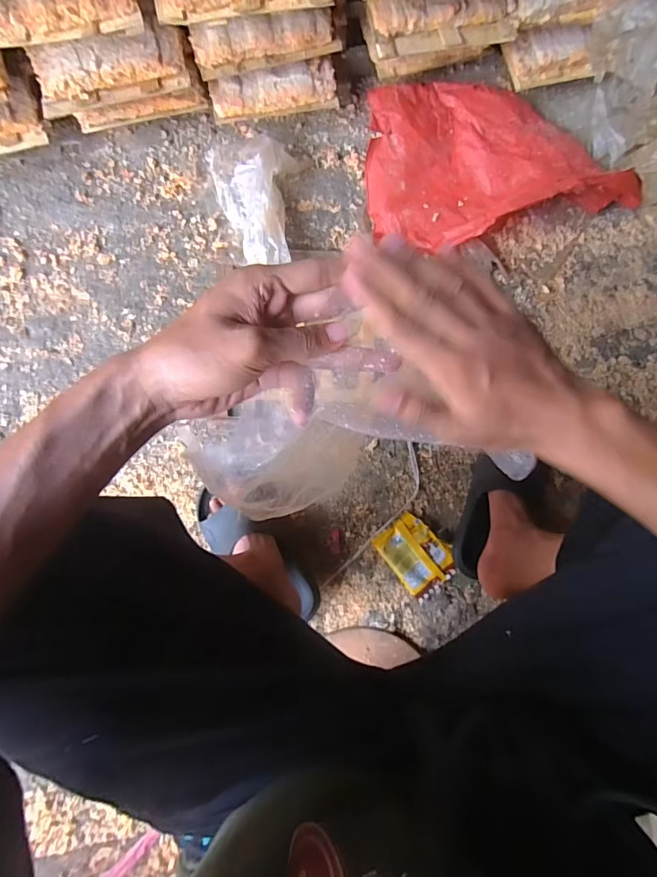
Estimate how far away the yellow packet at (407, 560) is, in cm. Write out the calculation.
Edge pixels: (394, 520), (443, 583)
True span ~ 14.3 cm
Apparent span = sqrt((443 - 394)**2 + (583 - 520)**2) = 80 px
Focal length ~ 420 px
Distance = focal length * true span / apparent span = 420 * 14.3 / 80 = 75.1 cm
